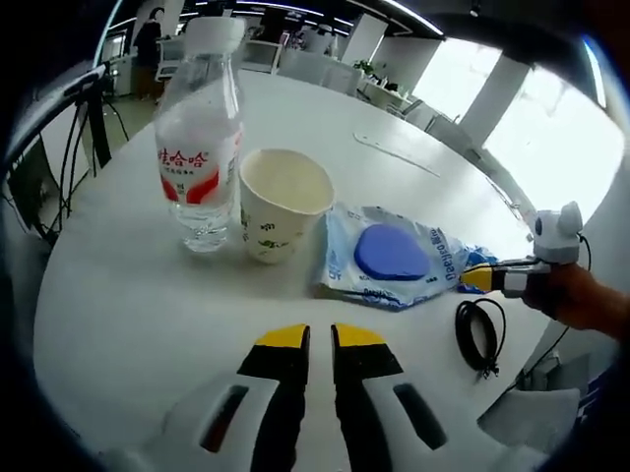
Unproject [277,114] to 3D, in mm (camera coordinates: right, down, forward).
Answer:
(-99, -270, 404)

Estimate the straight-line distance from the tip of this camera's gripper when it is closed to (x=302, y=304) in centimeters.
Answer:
5.0

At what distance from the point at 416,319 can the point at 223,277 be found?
7.91 inches

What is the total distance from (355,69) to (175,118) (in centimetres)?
119.3

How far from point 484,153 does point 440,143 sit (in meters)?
1.895

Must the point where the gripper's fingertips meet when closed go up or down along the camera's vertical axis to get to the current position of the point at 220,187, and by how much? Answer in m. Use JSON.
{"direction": "up", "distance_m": 0.081}

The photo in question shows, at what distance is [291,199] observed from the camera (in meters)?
0.165

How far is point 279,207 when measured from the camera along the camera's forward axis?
0.120 m

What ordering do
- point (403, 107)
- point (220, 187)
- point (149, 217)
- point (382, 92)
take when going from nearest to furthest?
point (220, 187) < point (149, 217) < point (403, 107) < point (382, 92)

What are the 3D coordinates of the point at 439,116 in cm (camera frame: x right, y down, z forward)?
(131.6, -131.3, 175.8)

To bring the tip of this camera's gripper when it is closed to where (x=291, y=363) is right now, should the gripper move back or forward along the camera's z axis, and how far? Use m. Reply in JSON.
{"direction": "back", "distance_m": 0.049}

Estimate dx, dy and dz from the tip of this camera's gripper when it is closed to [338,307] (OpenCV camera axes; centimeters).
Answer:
(1.8, 1.6, 5.7)

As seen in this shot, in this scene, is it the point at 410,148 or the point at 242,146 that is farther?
the point at 410,148

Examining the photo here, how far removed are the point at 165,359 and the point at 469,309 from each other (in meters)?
0.348

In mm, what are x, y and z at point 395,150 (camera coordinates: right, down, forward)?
(202, -228, 508)

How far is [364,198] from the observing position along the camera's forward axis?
30.4 centimetres

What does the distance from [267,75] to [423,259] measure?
3.100 feet

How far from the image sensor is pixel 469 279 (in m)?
0.218

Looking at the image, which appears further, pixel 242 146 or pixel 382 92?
pixel 382 92

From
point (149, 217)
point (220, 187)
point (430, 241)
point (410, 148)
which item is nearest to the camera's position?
point (220, 187)

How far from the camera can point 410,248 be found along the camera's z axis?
0.250 m

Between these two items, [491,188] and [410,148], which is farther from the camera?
[491,188]

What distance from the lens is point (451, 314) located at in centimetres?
22.1

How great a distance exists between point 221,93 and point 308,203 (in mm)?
104

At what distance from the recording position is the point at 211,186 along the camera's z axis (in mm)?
113

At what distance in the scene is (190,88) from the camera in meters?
0.067

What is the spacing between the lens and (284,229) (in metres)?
0.139
